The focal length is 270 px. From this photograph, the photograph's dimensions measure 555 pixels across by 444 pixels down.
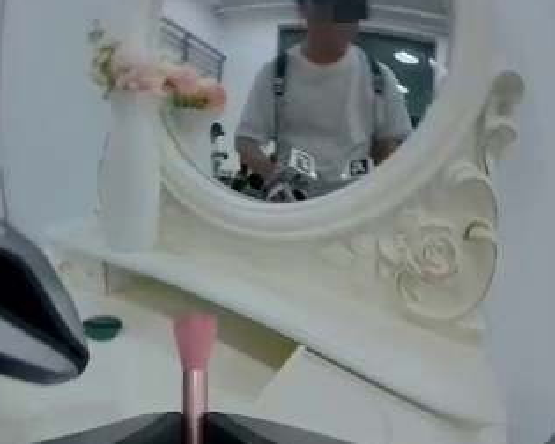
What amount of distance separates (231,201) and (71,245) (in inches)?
11.42

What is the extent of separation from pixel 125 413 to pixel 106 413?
0.84 inches

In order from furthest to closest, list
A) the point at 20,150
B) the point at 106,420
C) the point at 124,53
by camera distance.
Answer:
the point at 20,150, the point at 124,53, the point at 106,420

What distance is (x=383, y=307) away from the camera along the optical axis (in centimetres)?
35.6

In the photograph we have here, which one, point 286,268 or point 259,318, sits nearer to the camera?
point 259,318

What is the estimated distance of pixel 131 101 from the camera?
1.061ft

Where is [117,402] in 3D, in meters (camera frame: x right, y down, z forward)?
(-0.158, 0.186, 0.199)

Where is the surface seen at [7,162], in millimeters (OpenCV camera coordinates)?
(-938, -276, 660)

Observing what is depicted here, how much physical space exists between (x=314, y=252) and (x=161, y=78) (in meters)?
0.328

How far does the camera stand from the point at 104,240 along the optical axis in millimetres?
376

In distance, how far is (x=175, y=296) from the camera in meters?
0.417

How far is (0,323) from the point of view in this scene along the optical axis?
74mm

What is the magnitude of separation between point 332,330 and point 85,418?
0.922 ft

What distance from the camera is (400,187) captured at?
12.86 inches

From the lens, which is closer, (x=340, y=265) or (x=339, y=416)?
(x=339, y=416)

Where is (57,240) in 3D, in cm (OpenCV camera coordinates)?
(-39.2, 1.8, 37.5)

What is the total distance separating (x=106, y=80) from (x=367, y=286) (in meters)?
0.457

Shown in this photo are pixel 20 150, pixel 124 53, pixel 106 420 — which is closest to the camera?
pixel 106 420

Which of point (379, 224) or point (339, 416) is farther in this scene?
point (379, 224)

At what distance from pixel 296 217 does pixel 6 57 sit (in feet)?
3.654

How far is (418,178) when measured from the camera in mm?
319

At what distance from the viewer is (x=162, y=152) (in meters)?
0.372

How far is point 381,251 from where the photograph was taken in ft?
1.154
